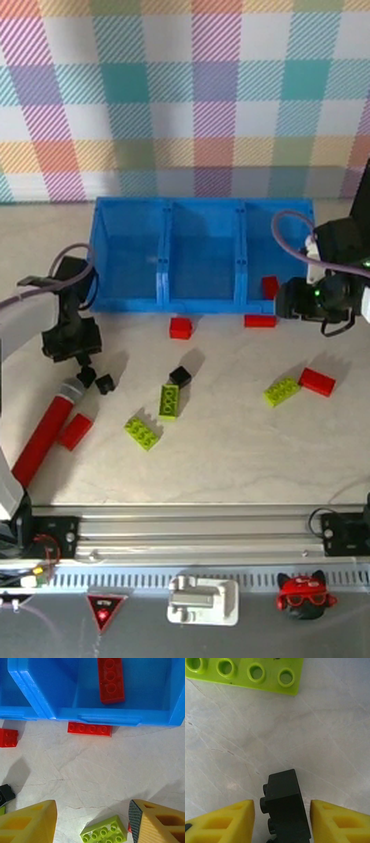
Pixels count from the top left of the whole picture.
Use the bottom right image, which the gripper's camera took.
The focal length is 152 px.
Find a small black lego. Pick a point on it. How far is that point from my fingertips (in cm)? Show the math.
Where the fingertips would meet: pixel (282, 808), depth ≈ 9.3 cm
Small black lego: pixel (284, 806), depth ≈ 8.0 cm
Forward = object depth - fingertip depth = 8.0 - 9.3 = -1.3 cm
Right of the fingertips ≈ 0.1 cm
Down from the fingertips ≈ -0.6 cm
Distance = √(forward² + right² + down²) = √((-1.3)² + 0.1² + (-0.6)²) = 1.4 cm
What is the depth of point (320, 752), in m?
0.11
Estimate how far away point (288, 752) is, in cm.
10.5
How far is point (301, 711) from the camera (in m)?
0.10
